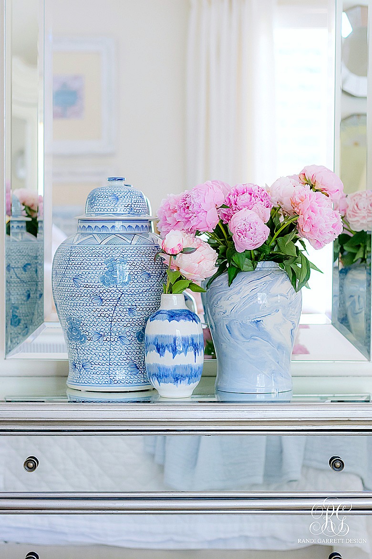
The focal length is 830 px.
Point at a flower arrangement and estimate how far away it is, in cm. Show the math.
Location: (250, 227)
Edges: (163, 243), (336, 210)
Size in pixels = √((336 − 163)² + (243 − 210)²) = 176 px
True size ≈ 35.3 cm
Distance from the camera = focal length × true size ÷ size in pixels = 830 × 35.3 ÷ 176 = 166.5 cm
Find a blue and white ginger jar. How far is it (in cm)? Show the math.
Location: (108, 289)
Edges: (101, 390), (116, 177)
Size in pixels = √((116 − 101)² + (390 − 177)²) = 214 px
True size ≈ 44.1 cm
Distance from the camera = focal length × true size ÷ size in pixels = 830 × 44.1 ÷ 214 = 171.0 cm
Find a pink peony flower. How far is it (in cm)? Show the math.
Location: (315, 217)
Edges: (298, 186), (330, 242)
Size in pixels = √((330 − 298)² + (242 − 186)²) = 64 px
True size ≈ 12.6 cm
Distance from the camera = focal length × true size ÷ size in pixels = 830 × 12.6 ÷ 64 = 163.4 cm
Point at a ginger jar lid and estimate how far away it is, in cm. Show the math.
Location: (117, 202)
Edges: (86, 200), (149, 204)
Size in pixels = √((149 − 86)² + (204 − 200)²) = 63 px
True size ≈ 13.3 cm
Distance from the camera = focal length × true size ÷ size in pixels = 830 × 13.3 ÷ 63 = 175.2 cm
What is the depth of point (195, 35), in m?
1.981
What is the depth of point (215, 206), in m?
1.642
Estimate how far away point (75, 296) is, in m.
1.702
